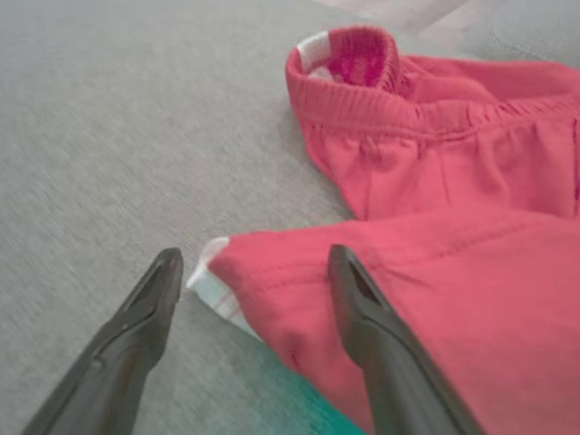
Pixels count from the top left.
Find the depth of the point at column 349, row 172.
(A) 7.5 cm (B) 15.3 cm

(B) 15.3 cm

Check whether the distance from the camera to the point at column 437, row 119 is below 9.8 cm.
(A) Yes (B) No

(B) No

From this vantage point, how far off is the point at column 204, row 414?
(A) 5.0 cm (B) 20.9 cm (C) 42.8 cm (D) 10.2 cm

(D) 10.2 cm

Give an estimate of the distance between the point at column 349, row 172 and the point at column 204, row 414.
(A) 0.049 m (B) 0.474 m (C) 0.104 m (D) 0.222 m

(C) 0.104 m

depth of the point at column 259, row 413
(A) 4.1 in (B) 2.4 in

(A) 4.1 in

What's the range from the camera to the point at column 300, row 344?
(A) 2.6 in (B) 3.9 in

(B) 3.9 in

